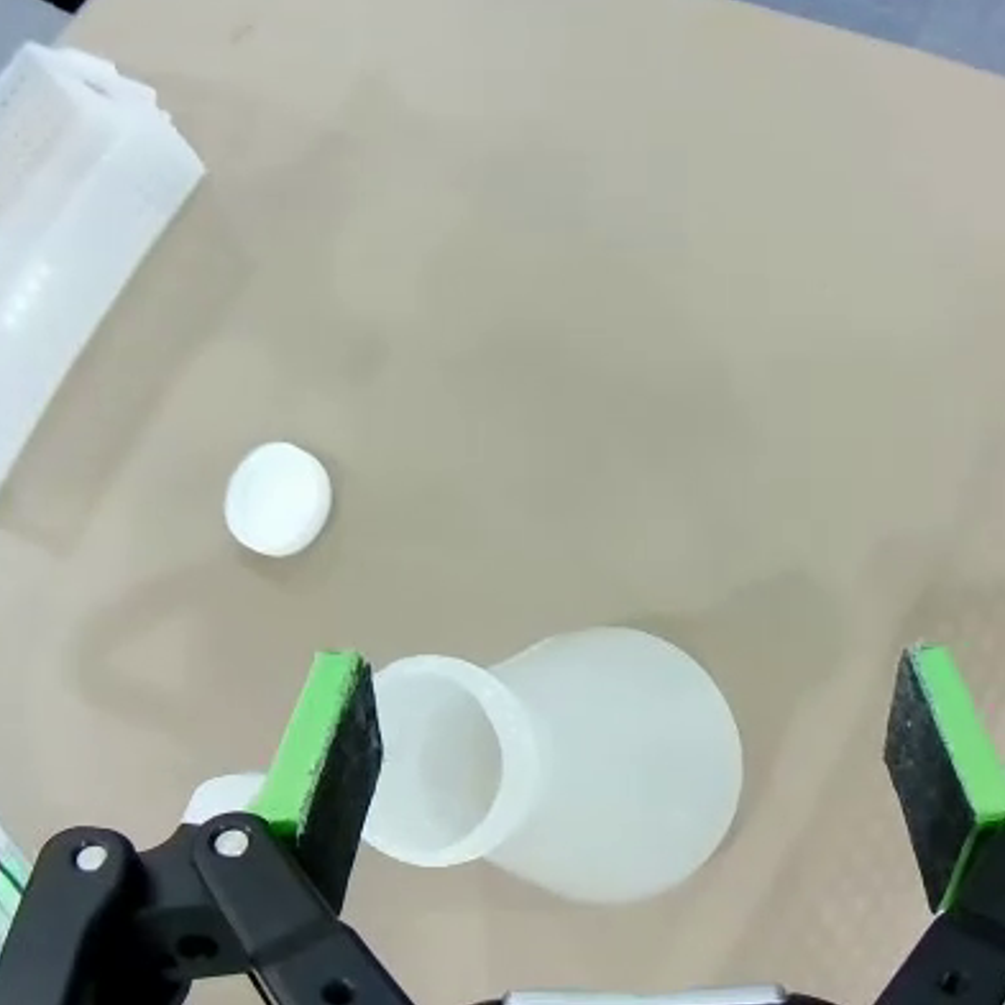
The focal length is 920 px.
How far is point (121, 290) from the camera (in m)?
0.506
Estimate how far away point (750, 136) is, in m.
0.425
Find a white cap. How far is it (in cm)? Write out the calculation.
Position in the image: (280, 497)
Endpoints: (254, 548), (302, 451)
Apparent size = √((302 − 254)² + (548 − 451)²) = 108 px
Actual size ≈ 5.1 cm
Depth = focal length × actual size / apparent size = 920 × 5.1 / 108 = 43.4 cm
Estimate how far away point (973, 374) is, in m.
0.356
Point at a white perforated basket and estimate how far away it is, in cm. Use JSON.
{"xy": [62, 141], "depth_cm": 59.0}
